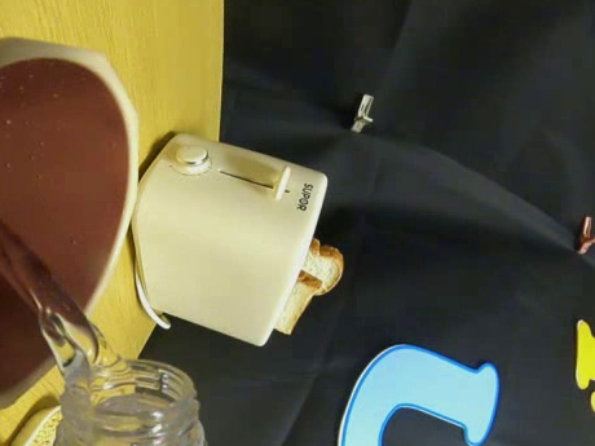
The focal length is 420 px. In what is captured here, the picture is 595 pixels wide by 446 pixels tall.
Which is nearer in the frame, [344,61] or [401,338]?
[401,338]

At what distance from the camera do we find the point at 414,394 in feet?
2.05

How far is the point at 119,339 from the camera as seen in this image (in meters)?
0.45

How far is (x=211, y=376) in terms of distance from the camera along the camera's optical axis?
1.839 feet

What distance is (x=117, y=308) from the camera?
1.370ft

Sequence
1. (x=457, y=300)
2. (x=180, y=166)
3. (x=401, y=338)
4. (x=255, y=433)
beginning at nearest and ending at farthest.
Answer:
(x=180, y=166) < (x=255, y=433) < (x=401, y=338) < (x=457, y=300)

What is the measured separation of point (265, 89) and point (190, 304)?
2.583 feet

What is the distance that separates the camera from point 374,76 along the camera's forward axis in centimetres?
98.1

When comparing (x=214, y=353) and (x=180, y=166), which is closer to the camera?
(x=180, y=166)

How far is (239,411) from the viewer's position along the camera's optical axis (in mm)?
534

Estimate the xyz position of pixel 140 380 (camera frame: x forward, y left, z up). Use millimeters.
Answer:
(81, 33, -39)

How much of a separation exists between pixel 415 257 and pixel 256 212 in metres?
0.59

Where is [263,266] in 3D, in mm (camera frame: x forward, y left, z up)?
(348, 28, -41)

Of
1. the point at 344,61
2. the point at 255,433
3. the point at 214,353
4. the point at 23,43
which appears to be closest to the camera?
the point at 23,43

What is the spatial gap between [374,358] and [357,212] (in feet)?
1.25

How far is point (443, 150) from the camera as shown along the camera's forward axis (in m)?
1.05

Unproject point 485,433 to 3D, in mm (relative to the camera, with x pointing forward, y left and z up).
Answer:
(613, -371, -368)

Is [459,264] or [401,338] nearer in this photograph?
[401,338]

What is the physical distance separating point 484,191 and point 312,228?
870 millimetres

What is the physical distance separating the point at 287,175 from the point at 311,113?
738mm

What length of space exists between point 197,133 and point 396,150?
644 mm

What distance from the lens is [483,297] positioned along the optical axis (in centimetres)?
82.4

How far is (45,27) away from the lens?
180 mm
